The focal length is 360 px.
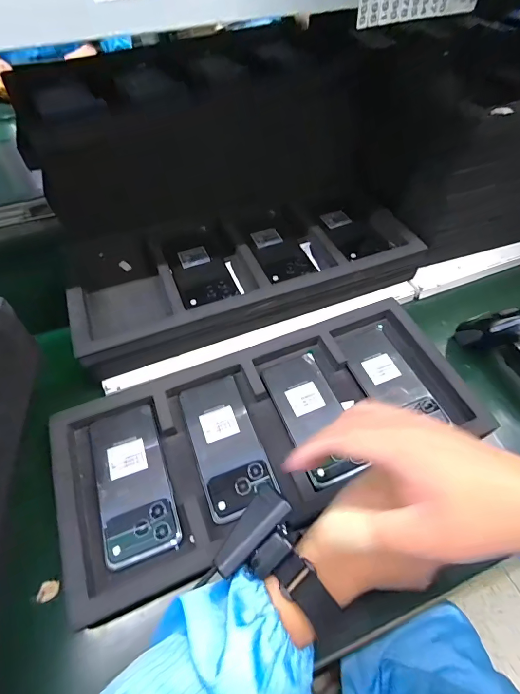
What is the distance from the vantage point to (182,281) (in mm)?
488

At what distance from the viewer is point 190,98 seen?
522 mm

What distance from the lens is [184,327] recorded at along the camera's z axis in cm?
44.9

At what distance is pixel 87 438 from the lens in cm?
42.2

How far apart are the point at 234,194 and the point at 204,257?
129 mm

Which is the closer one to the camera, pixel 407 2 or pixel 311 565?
pixel 311 565

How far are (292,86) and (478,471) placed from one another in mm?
695

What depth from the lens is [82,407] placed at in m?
0.43

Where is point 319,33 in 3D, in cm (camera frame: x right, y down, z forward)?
(9.6, -50.2, 58.3)

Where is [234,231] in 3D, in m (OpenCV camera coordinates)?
(-0.039, -0.176, 0.552)

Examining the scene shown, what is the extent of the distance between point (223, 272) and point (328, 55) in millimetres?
418

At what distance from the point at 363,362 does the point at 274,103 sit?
1.702 ft

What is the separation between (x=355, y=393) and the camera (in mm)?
464

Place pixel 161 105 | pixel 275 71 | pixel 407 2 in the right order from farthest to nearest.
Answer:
pixel 275 71 → pixel 161 105 → pixel 407 2

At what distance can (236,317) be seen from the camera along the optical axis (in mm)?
465

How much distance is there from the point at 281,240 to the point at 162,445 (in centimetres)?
33.5

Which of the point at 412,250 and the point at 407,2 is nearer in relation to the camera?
the point at 407,2

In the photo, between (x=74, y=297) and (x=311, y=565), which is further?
(x=74, y=297)

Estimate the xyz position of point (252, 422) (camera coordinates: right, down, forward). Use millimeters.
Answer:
(-8, 91, 436)

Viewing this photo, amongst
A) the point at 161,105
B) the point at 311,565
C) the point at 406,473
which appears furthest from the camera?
the point at 161,105

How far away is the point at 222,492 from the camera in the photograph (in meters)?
0.39

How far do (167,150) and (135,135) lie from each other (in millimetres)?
47

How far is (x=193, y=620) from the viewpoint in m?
0.24
